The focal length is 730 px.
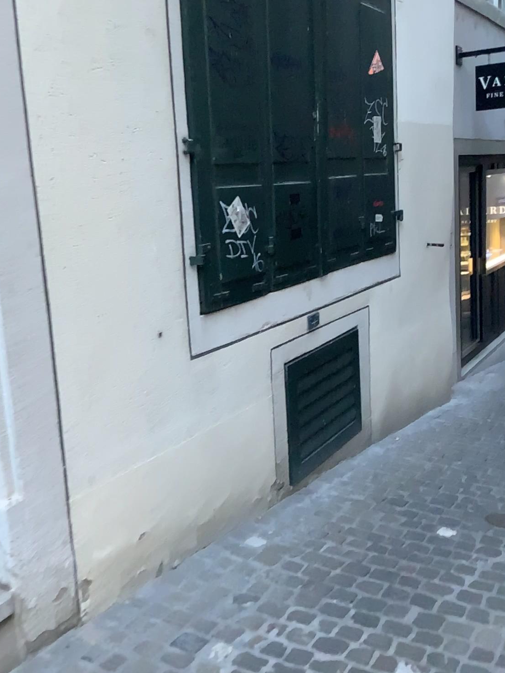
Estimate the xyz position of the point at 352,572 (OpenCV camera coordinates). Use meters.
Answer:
(0.38, 0.90, 2.85)

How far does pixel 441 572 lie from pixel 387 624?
0.47 meters

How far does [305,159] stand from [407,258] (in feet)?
4.97

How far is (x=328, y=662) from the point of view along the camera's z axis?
2.28 metres

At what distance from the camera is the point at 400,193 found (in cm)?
459

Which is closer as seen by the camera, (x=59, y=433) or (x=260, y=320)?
(x=59, y=433)

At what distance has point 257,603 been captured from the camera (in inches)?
103

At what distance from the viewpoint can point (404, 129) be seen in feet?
15.1

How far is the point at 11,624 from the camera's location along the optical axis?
7.25 feet

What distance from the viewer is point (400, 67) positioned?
4501mm

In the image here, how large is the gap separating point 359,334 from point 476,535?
4.52ft

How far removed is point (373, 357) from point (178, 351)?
1904 mm

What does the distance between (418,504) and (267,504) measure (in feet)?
2.40

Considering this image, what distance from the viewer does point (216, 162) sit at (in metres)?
2.90

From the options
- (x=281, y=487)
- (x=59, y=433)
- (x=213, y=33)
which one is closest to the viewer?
(x=59, y=433)

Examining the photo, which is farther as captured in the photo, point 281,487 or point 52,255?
point 281,487

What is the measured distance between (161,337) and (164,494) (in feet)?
1.94

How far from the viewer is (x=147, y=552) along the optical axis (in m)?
2.73

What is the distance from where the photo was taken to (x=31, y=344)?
2.20 m

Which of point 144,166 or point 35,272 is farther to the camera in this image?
point 144,166

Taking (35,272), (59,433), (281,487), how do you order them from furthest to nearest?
(281,487) > (59,433) > (35,272)

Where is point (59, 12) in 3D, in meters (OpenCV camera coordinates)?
(-0.58, -0.97, 2.17)

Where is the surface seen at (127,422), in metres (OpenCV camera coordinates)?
(-0.43, 0.30, 2.59)
